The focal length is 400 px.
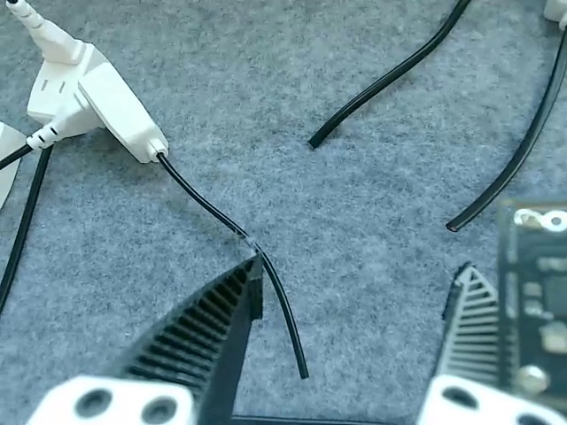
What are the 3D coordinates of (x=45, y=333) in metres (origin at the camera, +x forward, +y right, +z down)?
(0.200, -0.118, 0.059)

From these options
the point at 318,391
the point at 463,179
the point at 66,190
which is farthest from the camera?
the point at 66,190

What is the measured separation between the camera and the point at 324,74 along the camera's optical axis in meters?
0.239

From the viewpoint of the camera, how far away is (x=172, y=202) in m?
0.218

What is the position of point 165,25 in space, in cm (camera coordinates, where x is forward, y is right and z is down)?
(26.9, -7.9, -12.6)

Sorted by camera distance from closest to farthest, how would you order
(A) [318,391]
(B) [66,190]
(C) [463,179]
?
(A) [318,391]
(C) [463,179]
(B) [66,190]

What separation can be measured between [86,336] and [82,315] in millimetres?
11

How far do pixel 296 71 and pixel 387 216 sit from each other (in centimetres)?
10.6

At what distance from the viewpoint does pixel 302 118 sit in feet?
0.751

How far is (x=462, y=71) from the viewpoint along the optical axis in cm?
22.8

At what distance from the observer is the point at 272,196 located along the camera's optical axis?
0.698ft

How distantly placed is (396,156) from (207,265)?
0.374ft

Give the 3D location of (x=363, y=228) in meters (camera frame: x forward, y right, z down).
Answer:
(0.201, 0.040, 0.007)

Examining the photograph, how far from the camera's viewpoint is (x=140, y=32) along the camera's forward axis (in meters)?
0.269

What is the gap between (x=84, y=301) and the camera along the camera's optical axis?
7.99 inches

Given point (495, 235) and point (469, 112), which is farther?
point (469, 112)

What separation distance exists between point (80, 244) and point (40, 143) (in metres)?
0.059

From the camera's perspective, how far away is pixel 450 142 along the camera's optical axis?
21.3 centimetres

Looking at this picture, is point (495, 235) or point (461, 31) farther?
point (461, 31)

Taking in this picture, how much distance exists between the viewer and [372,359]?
17.8 centimetres

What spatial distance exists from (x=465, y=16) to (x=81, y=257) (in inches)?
10.29

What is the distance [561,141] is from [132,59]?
254 mm

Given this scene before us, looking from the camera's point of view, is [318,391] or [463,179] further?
[463,179]
